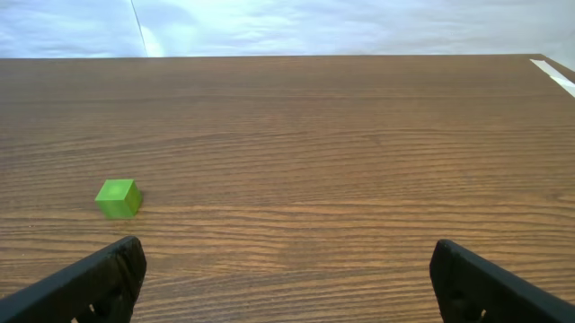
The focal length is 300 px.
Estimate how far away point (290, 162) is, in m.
0.339
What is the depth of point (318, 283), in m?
0.231
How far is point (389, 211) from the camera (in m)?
0.286
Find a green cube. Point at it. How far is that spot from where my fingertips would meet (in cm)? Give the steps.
Where the fingertips would meet: pixel (287, 254), depth ≈ 9.9 cm
Green cube: pixel (119, 198), depth ≈ 26.6 cm
Forward = object depth - fingertip depth = 26.6 - 9.9 = 16.7 cm
Right of the fingertips ≈ -15.2 cm
Down from the fingertips ≈ 0.1 cm
Straight-line distance = sqrt(forward^2 + right^2 + down^2) = sqrt(16.7^2 + (-15.2)^2 + 0.1^2) = 22.6 cm
